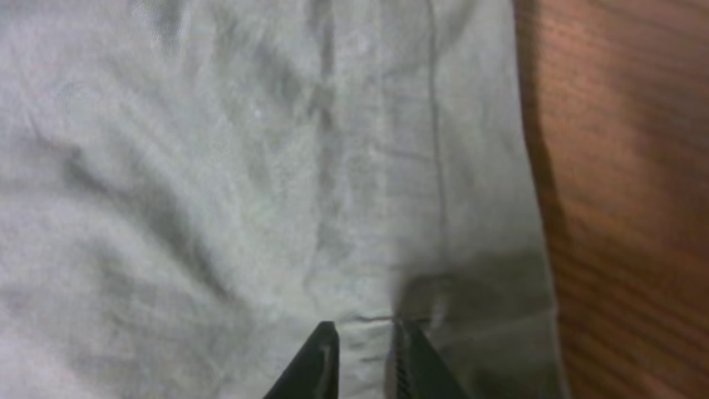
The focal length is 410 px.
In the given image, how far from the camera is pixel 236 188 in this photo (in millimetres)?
162

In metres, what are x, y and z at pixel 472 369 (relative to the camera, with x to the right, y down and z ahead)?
(0.038, 0.054, 0.128)

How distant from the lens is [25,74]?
0.200 m

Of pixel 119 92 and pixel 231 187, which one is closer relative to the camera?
pixel 231 187

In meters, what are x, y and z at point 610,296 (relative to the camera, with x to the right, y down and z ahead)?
(0.081, 0.031, 0.125)

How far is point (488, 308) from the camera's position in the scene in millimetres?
131

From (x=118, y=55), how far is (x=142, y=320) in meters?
0.119

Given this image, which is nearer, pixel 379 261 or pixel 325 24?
pixel 379 261

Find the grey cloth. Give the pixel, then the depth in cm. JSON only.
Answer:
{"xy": [222, 168], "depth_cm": 16.5}

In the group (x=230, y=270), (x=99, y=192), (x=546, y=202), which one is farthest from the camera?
(x=99, y=192)

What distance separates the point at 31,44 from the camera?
203mm

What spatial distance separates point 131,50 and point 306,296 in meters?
0.139

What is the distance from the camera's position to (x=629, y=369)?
0.119m

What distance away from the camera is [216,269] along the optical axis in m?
0.157

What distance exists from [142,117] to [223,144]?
43mm

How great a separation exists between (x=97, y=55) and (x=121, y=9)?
25mm

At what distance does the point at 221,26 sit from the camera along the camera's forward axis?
17.8 centimetres

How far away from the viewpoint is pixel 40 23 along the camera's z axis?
0.205 meters
